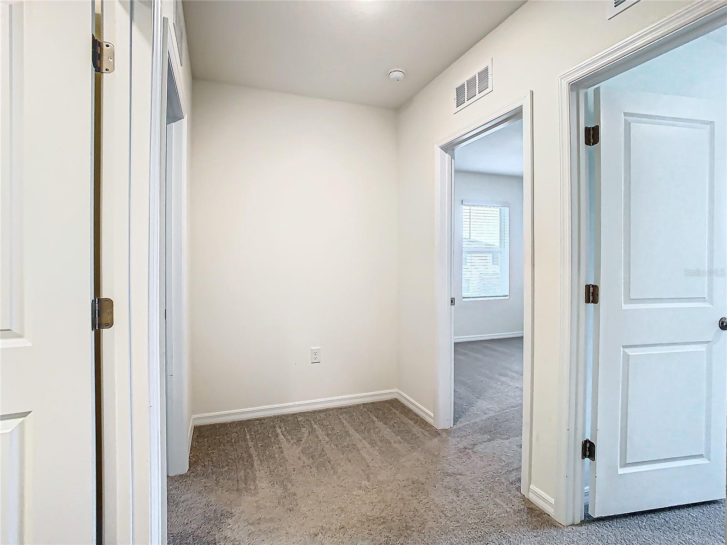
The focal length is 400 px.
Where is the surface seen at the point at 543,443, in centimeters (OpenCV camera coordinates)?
(87, 83, 193)

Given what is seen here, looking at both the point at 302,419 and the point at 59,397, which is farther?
the point at 302,419

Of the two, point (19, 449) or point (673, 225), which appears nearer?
point (19, 449)

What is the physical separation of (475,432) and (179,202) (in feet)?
8.20

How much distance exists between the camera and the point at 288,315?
321 cm

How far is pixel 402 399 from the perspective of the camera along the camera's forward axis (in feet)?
11.3

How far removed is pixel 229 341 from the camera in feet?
9.95

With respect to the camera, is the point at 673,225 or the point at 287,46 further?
the point at 287,46

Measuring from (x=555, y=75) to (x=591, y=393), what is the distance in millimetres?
1476

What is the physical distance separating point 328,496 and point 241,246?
1.85 meters

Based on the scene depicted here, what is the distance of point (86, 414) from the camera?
1.11 metres

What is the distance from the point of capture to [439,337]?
2.90m

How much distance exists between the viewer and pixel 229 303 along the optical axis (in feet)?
9.95

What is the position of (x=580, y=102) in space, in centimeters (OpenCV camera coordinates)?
(97, -76, 178)

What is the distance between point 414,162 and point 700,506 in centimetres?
269

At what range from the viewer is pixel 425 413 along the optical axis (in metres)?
3.05

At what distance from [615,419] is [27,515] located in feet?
7.22

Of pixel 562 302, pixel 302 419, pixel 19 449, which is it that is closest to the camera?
pixel 19 449

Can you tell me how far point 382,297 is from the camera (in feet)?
11.5

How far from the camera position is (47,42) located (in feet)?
3.51

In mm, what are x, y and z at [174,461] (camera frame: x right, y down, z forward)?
(-1070, 1066, 2254)

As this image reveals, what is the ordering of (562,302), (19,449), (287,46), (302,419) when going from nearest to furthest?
(19,449)
(562,302)
(287,46)
(302,419)

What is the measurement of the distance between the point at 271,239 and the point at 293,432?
145 centimetres
